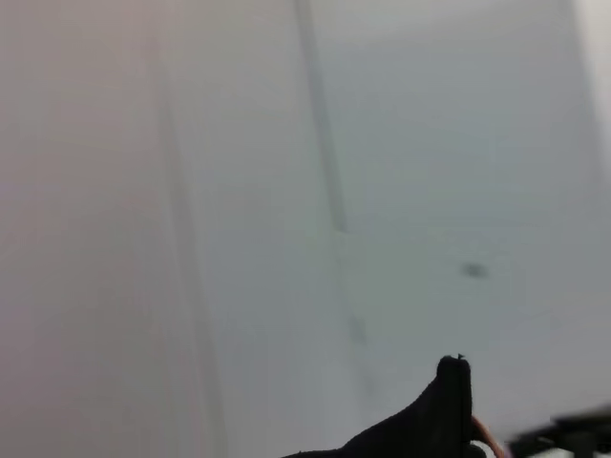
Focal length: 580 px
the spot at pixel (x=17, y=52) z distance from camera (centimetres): 50.0
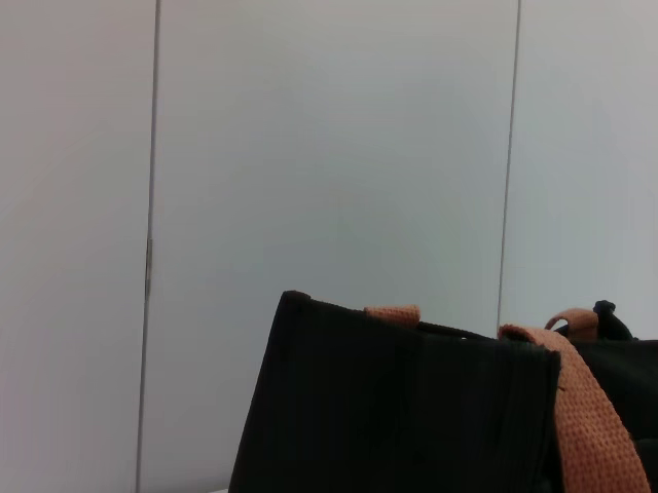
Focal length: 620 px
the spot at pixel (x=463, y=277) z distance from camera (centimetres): 69.5
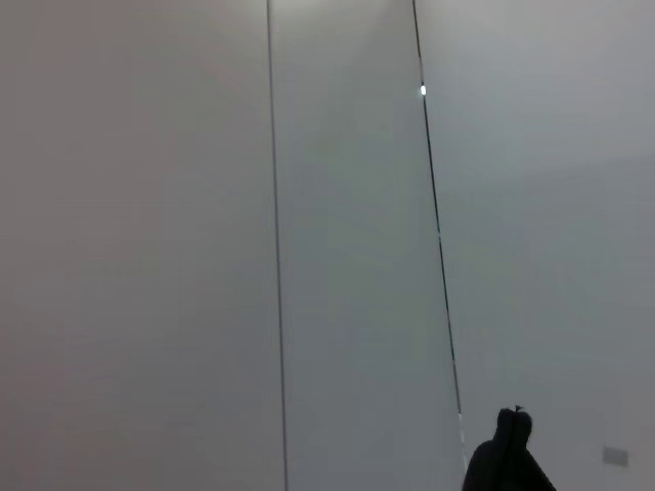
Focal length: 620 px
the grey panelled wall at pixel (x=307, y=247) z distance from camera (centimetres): 71.1
